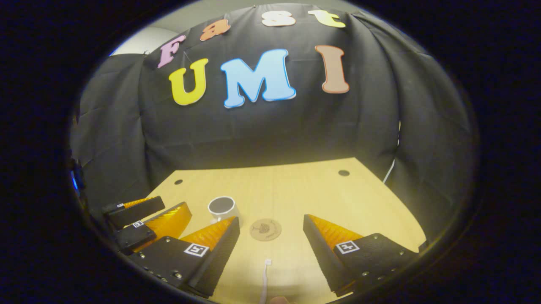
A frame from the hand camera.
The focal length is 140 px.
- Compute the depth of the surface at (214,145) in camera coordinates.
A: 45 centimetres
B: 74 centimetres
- B: 74 centimetres
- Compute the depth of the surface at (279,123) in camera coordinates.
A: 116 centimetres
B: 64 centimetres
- B: 64 centimetres
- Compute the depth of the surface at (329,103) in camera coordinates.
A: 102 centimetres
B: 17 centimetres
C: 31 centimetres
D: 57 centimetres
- D: 57 centimetres
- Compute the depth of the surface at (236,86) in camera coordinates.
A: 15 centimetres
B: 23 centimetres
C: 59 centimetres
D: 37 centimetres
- C: 59 centimetres
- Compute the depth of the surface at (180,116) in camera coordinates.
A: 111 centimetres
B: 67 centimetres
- B: 67 centimetres
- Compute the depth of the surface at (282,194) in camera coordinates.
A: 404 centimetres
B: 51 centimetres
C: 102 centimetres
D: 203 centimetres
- B: 51 centimetres
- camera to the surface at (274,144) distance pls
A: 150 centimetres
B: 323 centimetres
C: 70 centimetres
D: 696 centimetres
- C: 70 centimetres
